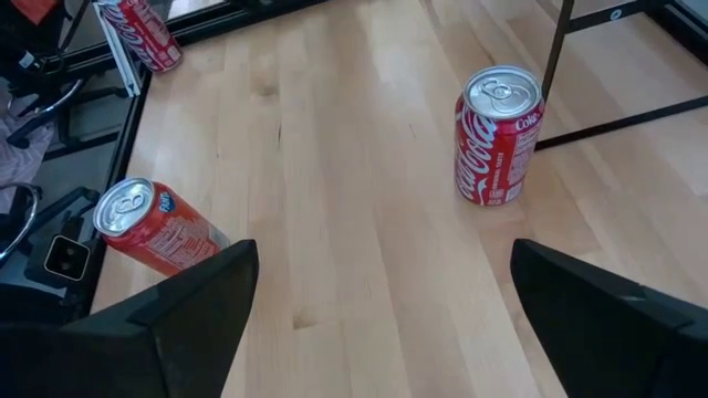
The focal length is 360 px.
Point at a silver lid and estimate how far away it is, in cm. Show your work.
Pixel: (502, 90)
Edge pixels: (464, 98), (538, 86)
Apparent span = √((538 − 464)² + (98 − 86)²) = 75 px
Real span ≈ 5.3 cm
Distance = focal length × real span / apparent span = 360 × 5.3 / 75 = 25.4 cm
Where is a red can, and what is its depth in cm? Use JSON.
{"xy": [131, 16], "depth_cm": 53.4}
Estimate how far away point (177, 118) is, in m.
0.542
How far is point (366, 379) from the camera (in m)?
0.296
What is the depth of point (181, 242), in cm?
31.5
